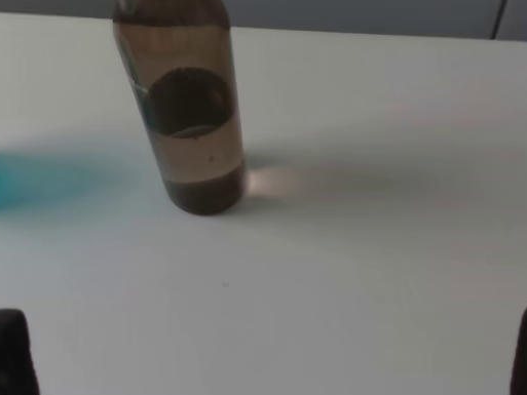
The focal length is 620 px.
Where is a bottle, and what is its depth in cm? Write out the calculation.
Location: (173, 26)
Edge pixels: (126, 70), (233, 59)
Size in pixels = √((233 − 126)² + (70 − 59)²) = 108 px
Real size ≈ 5.9 cm
Depth = focal length × real size ÷ size in pixels = 620 × 5.9 ÷ 108 = 33.9 cm
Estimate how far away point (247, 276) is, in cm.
42.5
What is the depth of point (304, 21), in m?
0.76
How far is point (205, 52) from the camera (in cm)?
33.6
